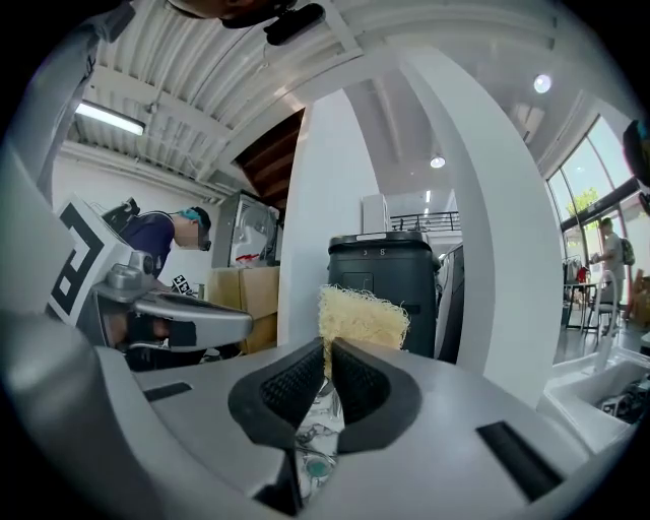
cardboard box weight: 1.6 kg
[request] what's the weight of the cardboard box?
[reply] 1.6 kg
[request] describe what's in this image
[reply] A fisheye view from a gripper with a rough pale-yellow block at its black finger tips, in a bright indoor space with white pillars, a dark bin, cardboard boxes and a few people in the background.
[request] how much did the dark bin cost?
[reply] Can't tell the bin's price from a photo.
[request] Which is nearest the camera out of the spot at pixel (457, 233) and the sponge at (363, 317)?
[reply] sponge at (363, 317)
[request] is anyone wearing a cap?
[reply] Yes, the person on the left has a dark cap on.
